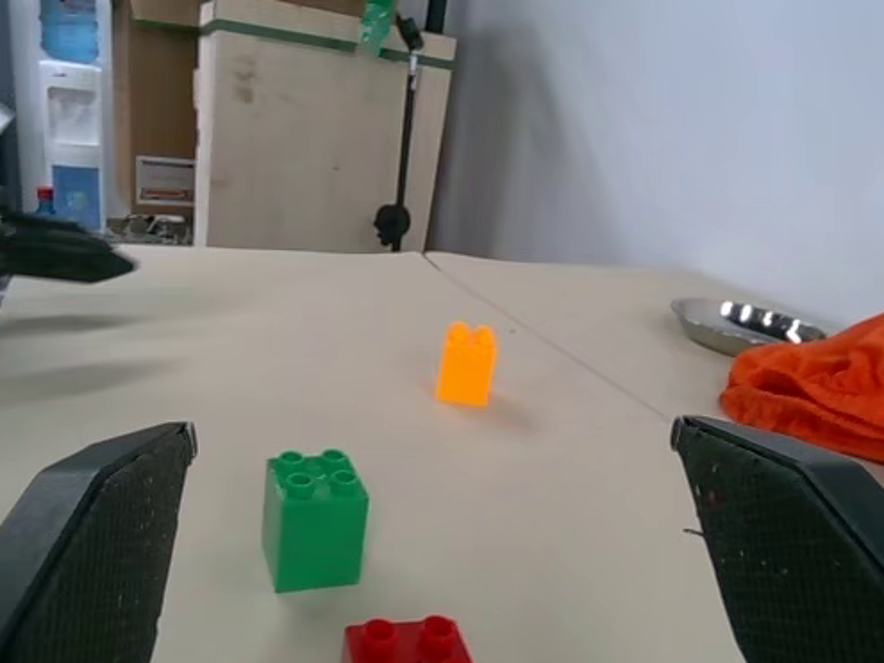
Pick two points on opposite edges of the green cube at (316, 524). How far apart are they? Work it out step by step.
Actual span ≈ 4.8 cm
Edges: (316, 456), (316, 587)
Span in the image = 587 − 456 = 131 px
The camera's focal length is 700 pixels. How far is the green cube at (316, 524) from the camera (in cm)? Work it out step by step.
Distance = focal length × actual span ÷ span in the image = 700 × 4.8 ÷ 131 = 25.6 cm
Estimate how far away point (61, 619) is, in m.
0.064
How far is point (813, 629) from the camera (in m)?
0.072
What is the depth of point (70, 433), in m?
0.336
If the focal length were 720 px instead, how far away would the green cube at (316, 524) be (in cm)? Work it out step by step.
Distance = focal length × actual span ÷ span in the image = 720 × 4.8 ÷ 131 = 26.4 cm
